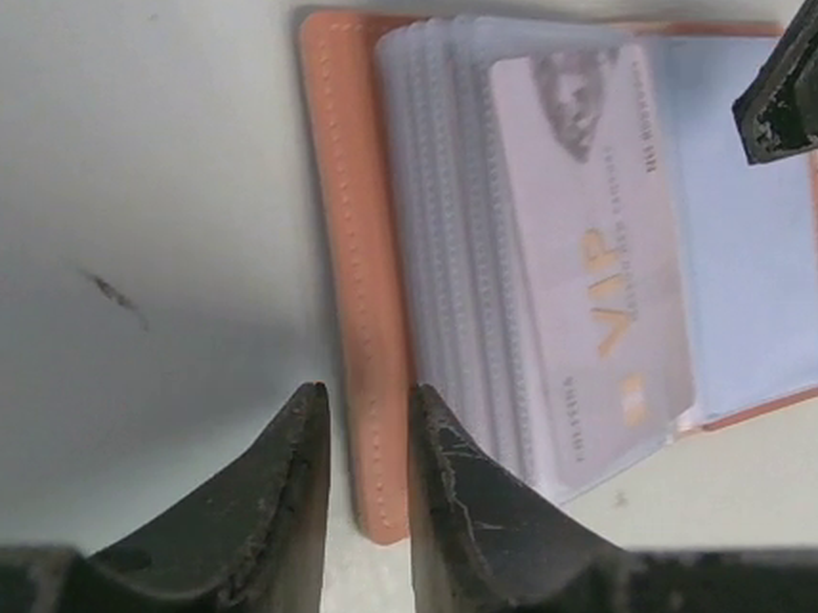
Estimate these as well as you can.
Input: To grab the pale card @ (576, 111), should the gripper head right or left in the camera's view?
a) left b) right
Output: b
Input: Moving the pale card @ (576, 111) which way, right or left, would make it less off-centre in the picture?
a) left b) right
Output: a
